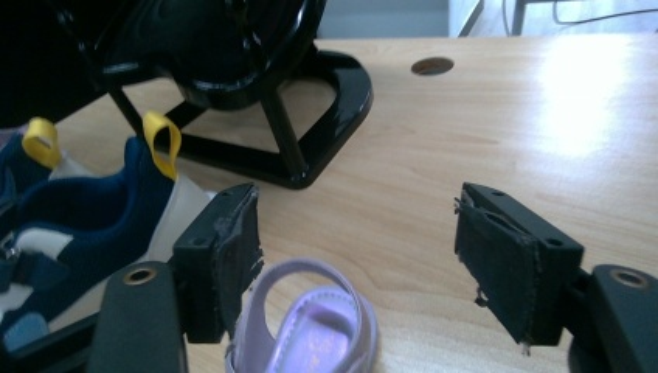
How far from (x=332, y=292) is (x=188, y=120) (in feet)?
1.10

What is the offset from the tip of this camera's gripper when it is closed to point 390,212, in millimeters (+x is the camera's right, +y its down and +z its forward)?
(37, 13, 138)

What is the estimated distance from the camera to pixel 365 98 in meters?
0.35

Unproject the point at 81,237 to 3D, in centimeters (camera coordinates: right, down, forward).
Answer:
(-13.3, 2.7, 18.0)

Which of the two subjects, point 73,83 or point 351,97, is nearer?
point 351,97

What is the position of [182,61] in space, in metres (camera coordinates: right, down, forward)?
(-0.114, -0.098, 0.264)

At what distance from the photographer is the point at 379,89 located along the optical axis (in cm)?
38.7

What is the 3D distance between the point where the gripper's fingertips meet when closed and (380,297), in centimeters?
11.2

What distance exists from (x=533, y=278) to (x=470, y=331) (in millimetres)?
128

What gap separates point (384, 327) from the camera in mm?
190

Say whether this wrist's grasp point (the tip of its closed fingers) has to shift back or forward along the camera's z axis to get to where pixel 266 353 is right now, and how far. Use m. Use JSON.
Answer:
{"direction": "forward", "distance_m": 0.059}

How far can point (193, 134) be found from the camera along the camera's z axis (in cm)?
41.1

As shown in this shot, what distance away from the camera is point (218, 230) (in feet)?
0.25

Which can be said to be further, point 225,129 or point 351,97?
point 225,129

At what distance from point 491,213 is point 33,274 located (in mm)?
220

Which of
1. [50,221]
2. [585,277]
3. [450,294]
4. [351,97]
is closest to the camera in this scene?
[585,277]

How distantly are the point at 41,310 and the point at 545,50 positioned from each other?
488 millimetres

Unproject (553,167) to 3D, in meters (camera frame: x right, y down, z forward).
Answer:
(0.166, -0.014, 0.247)

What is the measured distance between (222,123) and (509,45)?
354 millimetres

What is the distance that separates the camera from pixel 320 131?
1.079ft

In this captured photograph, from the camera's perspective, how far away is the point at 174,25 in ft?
1.01

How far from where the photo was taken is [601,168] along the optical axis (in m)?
0.23

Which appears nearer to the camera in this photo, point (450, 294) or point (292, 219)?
point (450, 294)

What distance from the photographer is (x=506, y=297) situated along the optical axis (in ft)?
0.26

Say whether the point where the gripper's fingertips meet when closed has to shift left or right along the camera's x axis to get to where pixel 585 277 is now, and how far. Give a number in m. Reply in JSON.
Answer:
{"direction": "right", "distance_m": 0.044}

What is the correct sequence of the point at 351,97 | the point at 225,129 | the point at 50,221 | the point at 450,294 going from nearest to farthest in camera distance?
the point at 450,294
the point at 50,221
the point at 351,97
the point at 225,129

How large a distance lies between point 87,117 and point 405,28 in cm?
153.8
